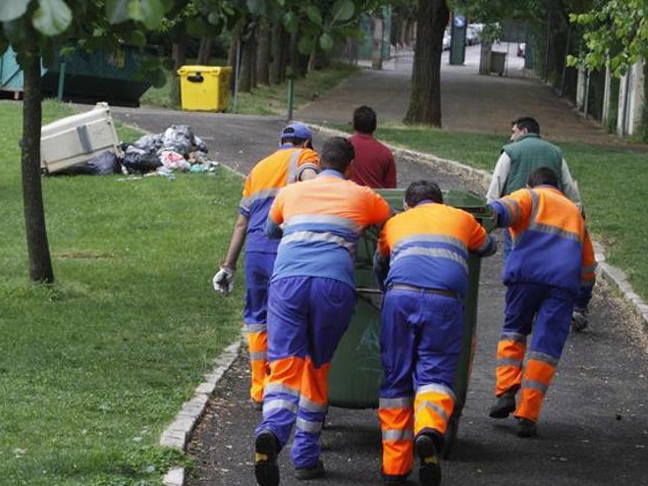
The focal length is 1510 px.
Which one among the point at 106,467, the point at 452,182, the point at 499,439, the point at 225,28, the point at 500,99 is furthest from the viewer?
the point at 500,99

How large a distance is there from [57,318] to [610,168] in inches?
482

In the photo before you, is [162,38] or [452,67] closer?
[162,38]

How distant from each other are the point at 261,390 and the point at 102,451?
5.69ft

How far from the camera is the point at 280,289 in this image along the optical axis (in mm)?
7302

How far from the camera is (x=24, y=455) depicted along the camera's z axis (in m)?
7.30

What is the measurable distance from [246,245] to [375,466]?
1.77 metres

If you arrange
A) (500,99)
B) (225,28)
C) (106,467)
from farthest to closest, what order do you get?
(500,99) > (106,467) > (225,28)

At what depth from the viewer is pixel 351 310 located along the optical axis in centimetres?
736

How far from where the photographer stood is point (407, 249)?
7.49 metres

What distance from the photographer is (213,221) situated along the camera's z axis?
17.5 metres

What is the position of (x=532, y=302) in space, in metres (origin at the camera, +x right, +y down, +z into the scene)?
(1.21, 0.35, 8.81)

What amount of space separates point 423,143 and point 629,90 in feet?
35.6

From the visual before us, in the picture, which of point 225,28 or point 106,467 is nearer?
point 225,28

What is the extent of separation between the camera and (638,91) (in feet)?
110

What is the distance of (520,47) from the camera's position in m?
75.9

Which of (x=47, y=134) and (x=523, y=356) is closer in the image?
(x=523, y=356)

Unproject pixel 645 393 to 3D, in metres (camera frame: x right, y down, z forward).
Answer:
(2.16, 1.01, 10.23)

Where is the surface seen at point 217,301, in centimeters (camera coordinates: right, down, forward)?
(-91, 50, 1295)

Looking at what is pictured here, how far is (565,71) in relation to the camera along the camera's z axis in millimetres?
50452

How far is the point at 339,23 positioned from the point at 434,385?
10.7 feet

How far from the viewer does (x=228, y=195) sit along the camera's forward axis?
19370mm

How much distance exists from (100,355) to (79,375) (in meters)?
0.75
